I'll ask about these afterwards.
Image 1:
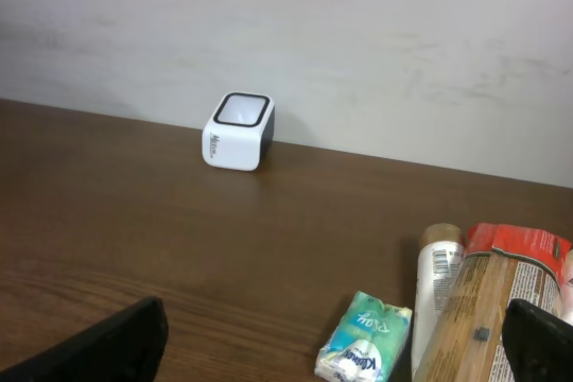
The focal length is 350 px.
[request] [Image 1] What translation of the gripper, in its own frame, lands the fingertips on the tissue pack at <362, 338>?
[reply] right by 21 millimeters, down by 132 millimeters, forward by 111 millimeters
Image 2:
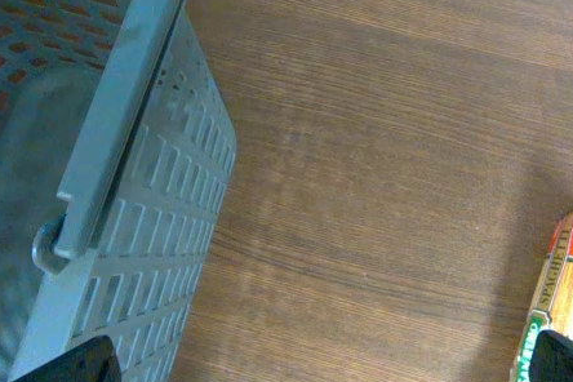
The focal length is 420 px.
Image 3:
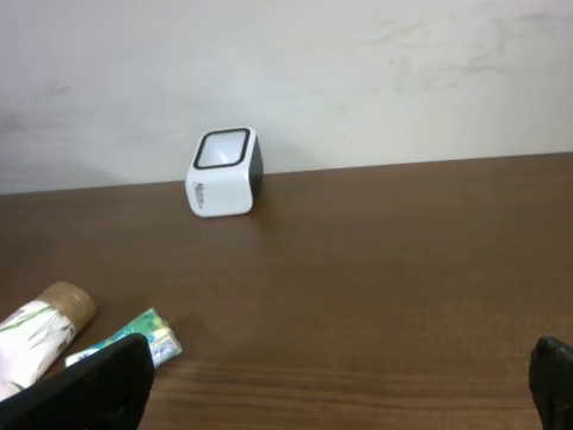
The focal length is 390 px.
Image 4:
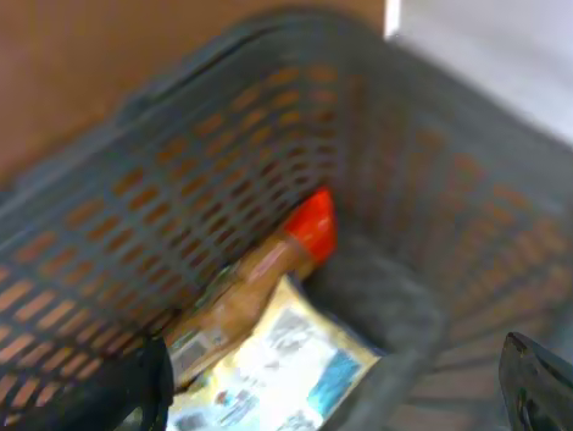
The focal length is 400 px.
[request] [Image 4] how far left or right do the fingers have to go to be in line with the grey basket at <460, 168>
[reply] right by 91 millimeters
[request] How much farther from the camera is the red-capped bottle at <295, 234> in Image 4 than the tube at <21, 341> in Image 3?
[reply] 132 millimeters
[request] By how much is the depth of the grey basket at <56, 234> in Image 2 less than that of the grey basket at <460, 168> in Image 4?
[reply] 153 millimeters
